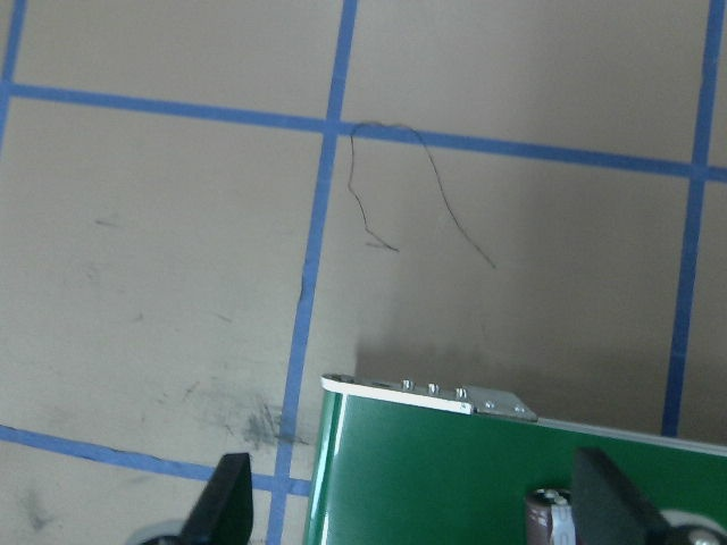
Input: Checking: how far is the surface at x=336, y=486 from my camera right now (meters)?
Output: Somewhere near 0.271 meters.
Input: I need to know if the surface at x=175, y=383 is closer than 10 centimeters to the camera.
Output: no
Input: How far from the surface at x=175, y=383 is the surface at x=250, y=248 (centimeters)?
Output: Best guess: 10.2 centimeters.
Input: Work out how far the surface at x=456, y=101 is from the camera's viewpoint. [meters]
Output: 0.343 meters.
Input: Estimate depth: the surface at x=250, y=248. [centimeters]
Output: About 34.9 centimeters.
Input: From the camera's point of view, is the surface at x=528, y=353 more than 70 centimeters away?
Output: no
